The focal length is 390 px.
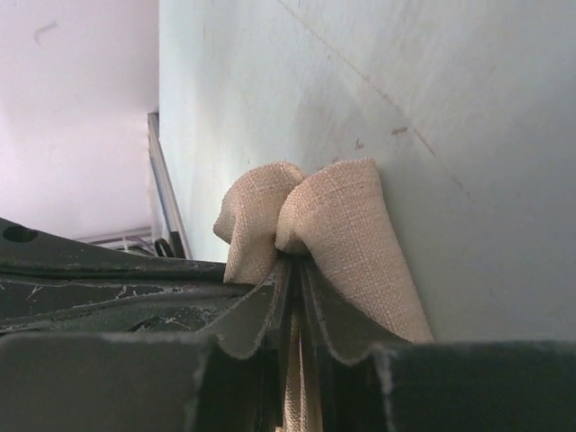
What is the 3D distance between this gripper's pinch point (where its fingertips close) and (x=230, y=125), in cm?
12.3

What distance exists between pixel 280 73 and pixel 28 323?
0.423ft

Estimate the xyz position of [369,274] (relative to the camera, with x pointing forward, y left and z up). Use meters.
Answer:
(0.109, -0.023, -0.016)

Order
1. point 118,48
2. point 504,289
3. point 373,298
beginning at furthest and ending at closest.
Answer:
1. point 118,48
2. point 373,298
3. point 504,289

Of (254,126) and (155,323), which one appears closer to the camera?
(155,323)

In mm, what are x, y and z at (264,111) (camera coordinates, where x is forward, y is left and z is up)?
(190, 12, 51)

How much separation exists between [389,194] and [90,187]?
0.66 metres

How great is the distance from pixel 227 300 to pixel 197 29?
228 millimetres

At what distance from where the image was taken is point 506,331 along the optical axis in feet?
0.27

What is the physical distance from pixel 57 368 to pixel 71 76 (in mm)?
581

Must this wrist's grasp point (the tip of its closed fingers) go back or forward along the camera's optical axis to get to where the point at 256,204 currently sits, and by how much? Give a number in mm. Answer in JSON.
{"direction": "back", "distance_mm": 20}

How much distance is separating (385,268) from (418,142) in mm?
36

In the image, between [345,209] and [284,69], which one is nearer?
[345,209]

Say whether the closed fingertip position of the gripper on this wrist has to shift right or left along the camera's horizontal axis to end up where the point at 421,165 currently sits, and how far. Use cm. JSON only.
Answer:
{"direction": "right", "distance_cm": 3.2}

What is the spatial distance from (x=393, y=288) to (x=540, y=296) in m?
0.04

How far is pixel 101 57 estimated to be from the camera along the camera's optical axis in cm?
50.4

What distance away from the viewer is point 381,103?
111mm

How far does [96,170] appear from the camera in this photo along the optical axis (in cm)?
64.3

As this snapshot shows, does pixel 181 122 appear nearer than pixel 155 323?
No

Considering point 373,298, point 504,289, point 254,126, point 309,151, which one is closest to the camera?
point 504,289

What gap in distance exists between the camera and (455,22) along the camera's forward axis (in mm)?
84

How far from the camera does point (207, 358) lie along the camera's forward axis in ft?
0.11

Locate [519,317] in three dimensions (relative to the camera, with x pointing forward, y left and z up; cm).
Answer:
(8.0, -4.9, -2.1)

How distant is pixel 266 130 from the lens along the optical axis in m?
0.19

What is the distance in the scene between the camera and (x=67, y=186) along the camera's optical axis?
64.6cm

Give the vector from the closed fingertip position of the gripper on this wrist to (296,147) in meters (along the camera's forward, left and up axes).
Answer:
(0.014, -0.001, 0.046)

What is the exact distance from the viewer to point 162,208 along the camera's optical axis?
1.810 ft
